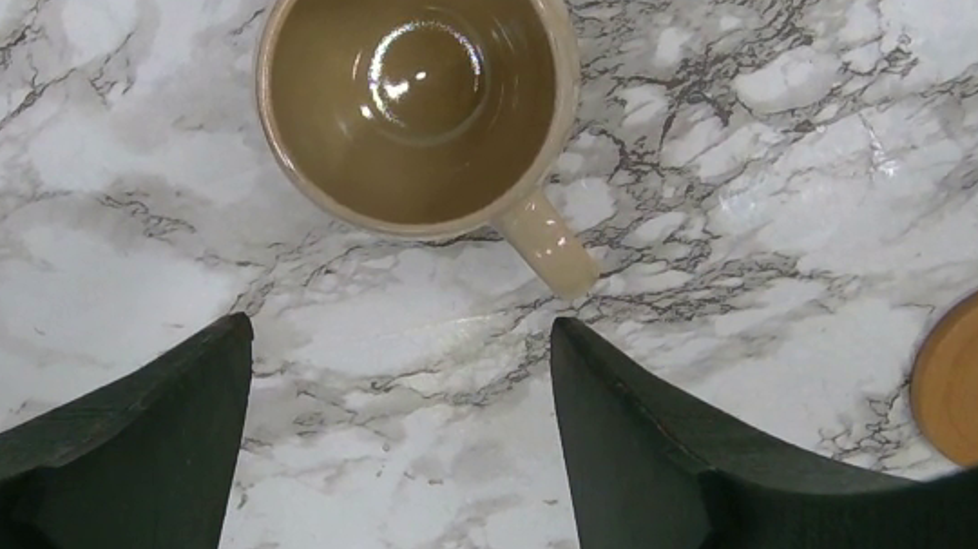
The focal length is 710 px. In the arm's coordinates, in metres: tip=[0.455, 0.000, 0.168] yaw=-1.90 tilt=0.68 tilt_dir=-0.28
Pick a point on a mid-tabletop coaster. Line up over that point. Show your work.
Mid-tabletop coaster: pixel (958, 370)
Going straight down, the gripper lands at: (430, 218)
Offset right in the picture ≈ 0.224 m
Offset up in the picture ≈ -0.064 m
Picture right, in the arm's axes = (cos(yaw), sin(yaw)) = (cos(-1.90), sin(-1.90)) = (-0.323, -0.946)
Picture up, in the arm's axes = (-sin(yaw), cos(yaw)) = (0.946, -0.323)
Move = offset right × picture right + offset up × picture up = 0.224 × (-0.323, -0.946) + (-0.064) × (0.946, -0.323) = (-0.133, -0.191) m
Goal = tip + move = (0.455, 0.000) + (-0.133, -0.191) = (0.322, -0.191) m
Length of the move = √((-0.133)² + (-0.191)²) = 0.233 m
Lined up before moving (within 0.02 m)? 0.233 ≥ 0.02, so no
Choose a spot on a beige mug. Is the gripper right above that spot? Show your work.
Beige mug: pixel (419, 51)
Going straight down, the gripper lands at: (430, 218)
Offset right in the picture ≈ -0.004 m
Offset up in the picture ≈ 0.066 m
Picture right, in the arm's axes = (cos(yaw), sin(yaw)) = (cos(-1.90), sin(-1.90)) = (-0.323, -0.946)
Picture up, in the arm's axes = (-sin(yaw), cos(yaw)) = (0.946, -0.323)
Move = offset right × picture right + offset up × picture up = -0.004 × (-0.323, -0.946) + 0.066 × (0.946, -0.323) = (0.064, -0.018) m
Goal = tip + move = (0.455, 0.000) + (0.064, -0.018) = (0.519, -0.018) m
Length of the move = √(0.064² + (-0.018)²) = 0.066 m
Lined up (within 0.02 m)? 0.066 ≥ 0.02, so no
